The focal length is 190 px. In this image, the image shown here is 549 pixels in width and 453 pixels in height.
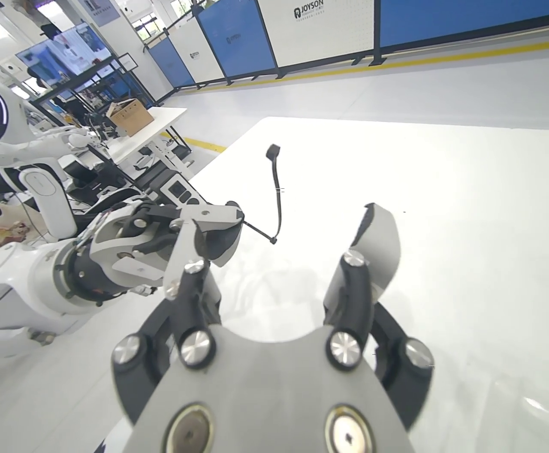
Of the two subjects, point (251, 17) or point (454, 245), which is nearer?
point (454, 245)

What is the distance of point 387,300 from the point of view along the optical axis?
23.6cm

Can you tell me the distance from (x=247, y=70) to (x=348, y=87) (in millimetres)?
1935

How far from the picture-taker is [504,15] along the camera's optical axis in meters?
1.37

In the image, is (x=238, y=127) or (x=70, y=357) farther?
(x=238, y=127)

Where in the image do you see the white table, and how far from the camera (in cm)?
(429, 171), 31.6 cm

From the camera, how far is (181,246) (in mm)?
97

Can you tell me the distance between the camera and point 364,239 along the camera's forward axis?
0.09 metres

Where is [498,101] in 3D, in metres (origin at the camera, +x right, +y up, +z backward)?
(1.312, 0.690, -1.190)

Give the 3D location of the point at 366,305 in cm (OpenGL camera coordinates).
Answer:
(2.8, -3.4, -6.9)

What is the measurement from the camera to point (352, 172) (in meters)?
0.37

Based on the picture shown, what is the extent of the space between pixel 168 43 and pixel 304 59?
2797mm

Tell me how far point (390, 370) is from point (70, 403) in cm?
181.1

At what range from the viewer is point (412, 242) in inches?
10.40

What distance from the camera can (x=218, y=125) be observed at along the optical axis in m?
2.54

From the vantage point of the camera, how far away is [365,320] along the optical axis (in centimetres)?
6.5

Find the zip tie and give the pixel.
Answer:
(278, 192)

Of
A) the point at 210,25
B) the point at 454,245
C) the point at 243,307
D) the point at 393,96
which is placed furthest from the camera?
the point at 210,25

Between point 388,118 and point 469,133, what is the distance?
1.35 metres
